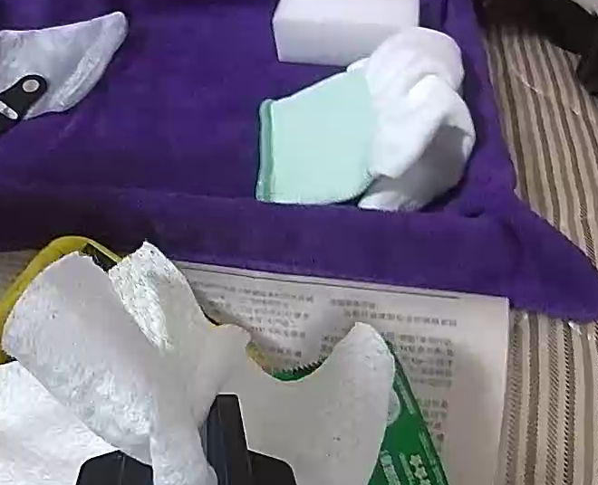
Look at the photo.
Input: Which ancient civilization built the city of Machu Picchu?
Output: The Inca civilization built Machu Picchu.
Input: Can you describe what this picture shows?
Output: A purple cloth holds a white block and a bundled white item with a pale green cuff, while torn-looking white material, a printed sheet and something green lie in front of it on a striped surface.
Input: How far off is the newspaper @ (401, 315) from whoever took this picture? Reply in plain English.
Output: 21.2 cm.
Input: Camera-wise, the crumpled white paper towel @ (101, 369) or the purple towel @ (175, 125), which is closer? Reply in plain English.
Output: I'd say the crumpled white paper towel.
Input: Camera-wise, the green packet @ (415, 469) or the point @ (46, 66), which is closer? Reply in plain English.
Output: The green packet is closer to the camera.
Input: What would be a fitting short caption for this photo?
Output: Work items on fabric and paper
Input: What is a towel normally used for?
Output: Drying things
